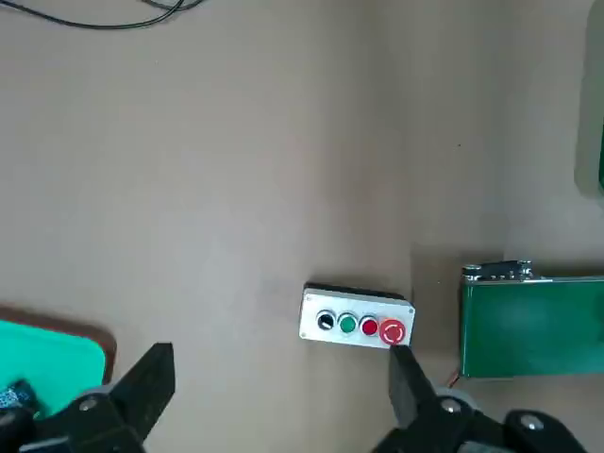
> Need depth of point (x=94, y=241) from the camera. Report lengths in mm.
598 mm
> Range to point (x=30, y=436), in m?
0.093 m
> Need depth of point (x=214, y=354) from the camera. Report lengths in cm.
62.6 cm
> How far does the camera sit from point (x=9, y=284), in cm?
60.2 cm
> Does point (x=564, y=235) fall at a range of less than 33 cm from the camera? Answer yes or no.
no
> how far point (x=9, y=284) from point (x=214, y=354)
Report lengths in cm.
35.8 cm
